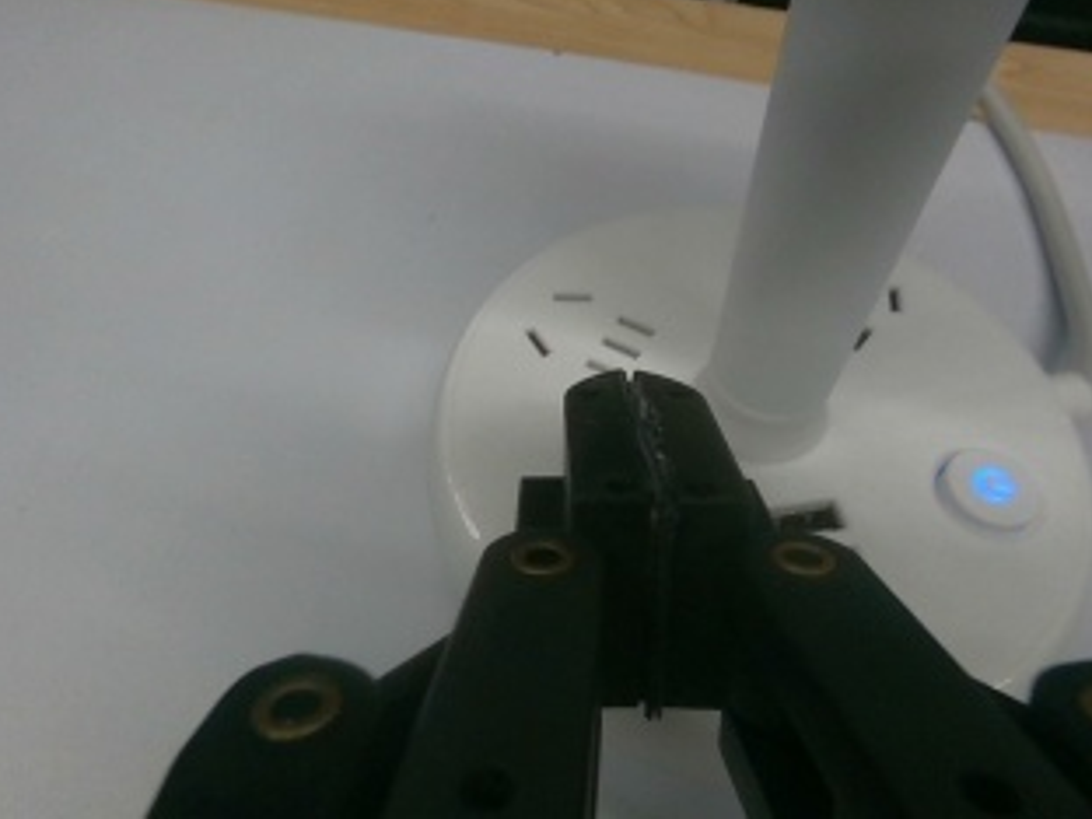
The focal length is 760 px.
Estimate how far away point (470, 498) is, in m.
0.127
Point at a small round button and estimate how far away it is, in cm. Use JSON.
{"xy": [988, 488], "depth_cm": 12.6}
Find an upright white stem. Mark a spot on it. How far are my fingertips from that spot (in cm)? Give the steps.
Where the fingertips would meet: pixel (611, 442), depth ≈ 11.2 cm
Upright white stem: pixel (866, 173), depth ≈ 8.8 cm
Forward = object depth − fingertip depth = 8.8 − 11.2 = -2.4 cm
Right of the fingertips ≈ 2.8 cm
Down from the fingertips ≈ -3.3 cm
Straight-line distance = √(forward² + right² + down²) = √((-2.4)² + 2.8² + (-3.3)²) = 4.9 cm
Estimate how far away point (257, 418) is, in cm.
17.2
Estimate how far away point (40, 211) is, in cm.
21.4
